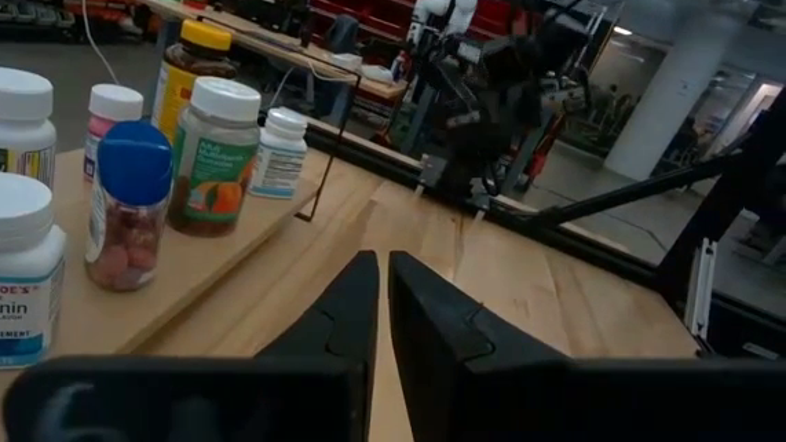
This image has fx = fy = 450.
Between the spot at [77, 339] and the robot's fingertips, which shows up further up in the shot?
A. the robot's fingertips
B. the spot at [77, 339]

A

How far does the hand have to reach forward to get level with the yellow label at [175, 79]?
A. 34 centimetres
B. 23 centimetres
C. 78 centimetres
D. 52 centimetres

A

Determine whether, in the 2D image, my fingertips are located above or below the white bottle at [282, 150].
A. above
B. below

B

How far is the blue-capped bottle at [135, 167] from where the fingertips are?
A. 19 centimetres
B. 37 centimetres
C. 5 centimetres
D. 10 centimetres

A

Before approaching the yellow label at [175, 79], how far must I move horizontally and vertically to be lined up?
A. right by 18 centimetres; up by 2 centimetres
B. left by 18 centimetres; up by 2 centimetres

B

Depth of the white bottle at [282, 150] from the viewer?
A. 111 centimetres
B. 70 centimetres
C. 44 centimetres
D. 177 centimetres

C

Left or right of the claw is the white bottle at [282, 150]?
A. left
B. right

A

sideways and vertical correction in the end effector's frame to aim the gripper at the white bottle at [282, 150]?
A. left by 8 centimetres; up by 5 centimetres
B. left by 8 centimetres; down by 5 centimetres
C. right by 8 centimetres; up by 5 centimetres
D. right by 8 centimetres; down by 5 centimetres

B

